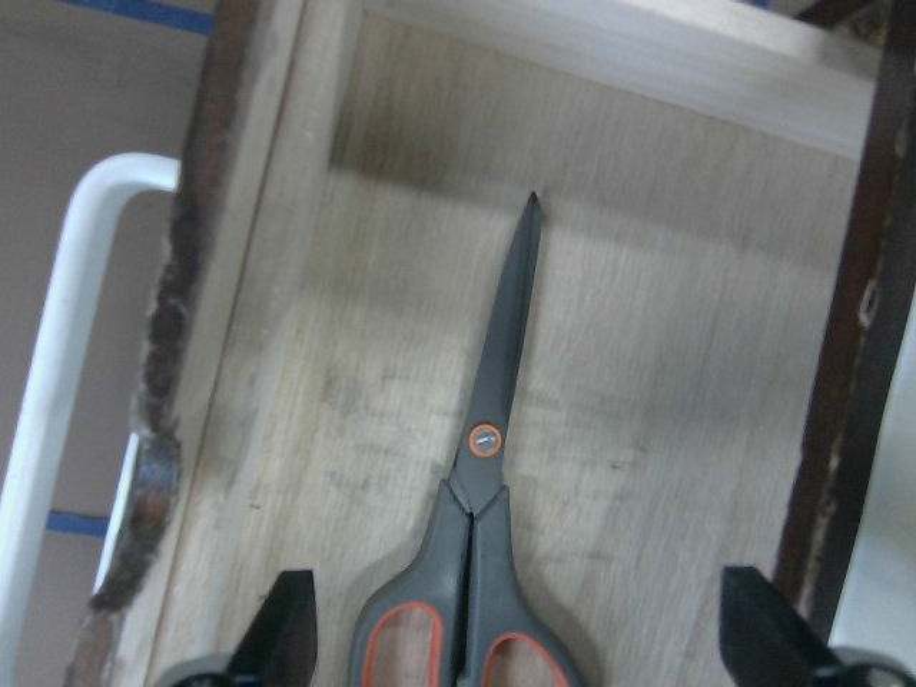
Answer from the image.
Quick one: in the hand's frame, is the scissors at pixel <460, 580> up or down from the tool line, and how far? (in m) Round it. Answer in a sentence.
The up/down offset of the scissors at pixel <460, 580> from the tool axis, in the gripper frame, is 0.02 m down.
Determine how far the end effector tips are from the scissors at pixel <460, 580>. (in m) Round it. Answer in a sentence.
Measured at the fingertips, my distance to the scissors at pixel <460, 580> is 0.06 m.
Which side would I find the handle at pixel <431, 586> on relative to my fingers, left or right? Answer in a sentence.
From the hand's current position, the handle at pixel <431, 586> is to the left.
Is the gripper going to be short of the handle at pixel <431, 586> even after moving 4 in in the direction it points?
no
